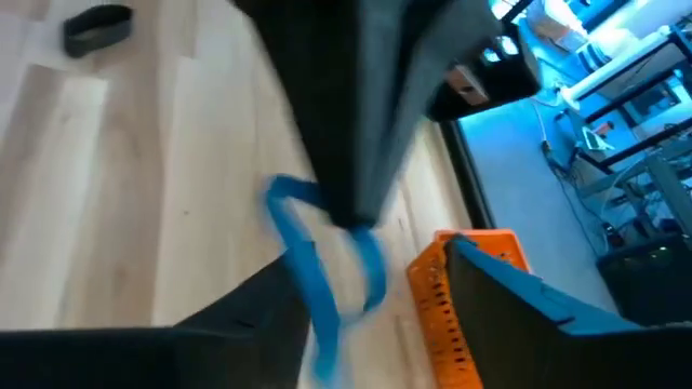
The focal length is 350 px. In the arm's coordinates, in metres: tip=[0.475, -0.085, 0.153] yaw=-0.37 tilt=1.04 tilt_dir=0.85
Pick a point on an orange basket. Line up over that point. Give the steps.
Orange basket: at (498, 242)
Going straight down, the gripper lands at: (242, 342)
Offset right in the image ≈ 0.220 m
Offset up in the image ≈ 0.105 m
Image right, in the arm's axes = (cos(yaw), sin(yaw)) = (cos(-0.37), sin(-0.37)) = (0.932, -0.362)
Image up, in the arm's axes = (-sin(yaw), cos(yaw)) = (0.362, 0.932)
Move = offset right × image right + offset up × image up = 0.220 × (0.932, -0.362) + 0.105 × (0.362, 0.932) = (0.243, 0.018) m
Target = tip + move = (0.475, -0.085) + (0.243, 0.018) = (0.718, -0.067) m
Length of the move = √(0.243² + 0.018²) = 0.244 m
Lined up already (within 0.02 m)? 0.244 ≥ 0.02, so no
